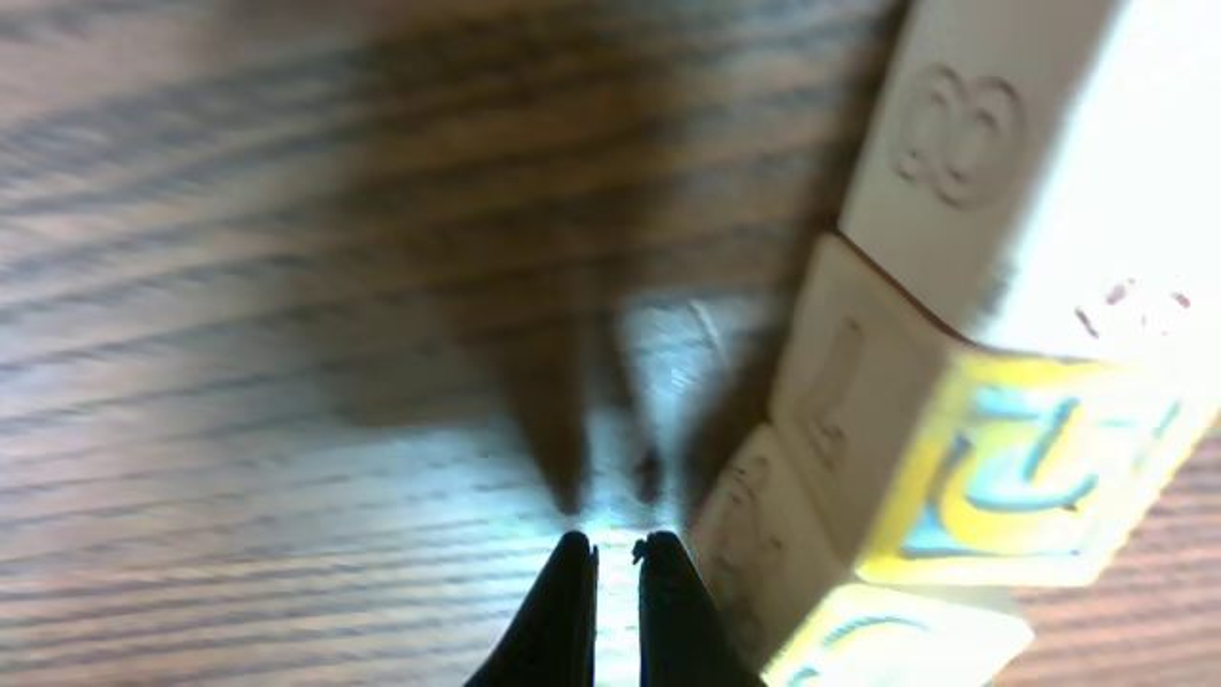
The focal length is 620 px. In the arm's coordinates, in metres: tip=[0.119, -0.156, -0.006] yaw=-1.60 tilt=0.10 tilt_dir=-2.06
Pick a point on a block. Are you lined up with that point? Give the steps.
Block: at (989, 458)
Spot straight below the gripper: (603, 531)
Error right in the image: about 0.035 m
Error up in the image: about 0.038 m
Image right, in the arm's axes = (cos(yaw), sin(yaw)) = (cos(-1.60), sin(-1.60)) = (-0.029, -1.000)
Image up, in the arm's axes = (-sin(yaw), cos(yaw)) = (1.000, -0.029)
Move = error right * image right + error up * image up = 0.035 * (-0.029, -1.000) + 0.038 * (1.000, -0.029) = (0.037, -0.036) m
Goal = tip + move = (0.119, -0.156) + (0.037, -0.036) = (0.156, -0.192) m
Length of the move = sqrt(0.037^2 + (-0.036)^2) = 0.052 m
Lined up (within 0.02 m)? 0.052 >= 0.02, so no
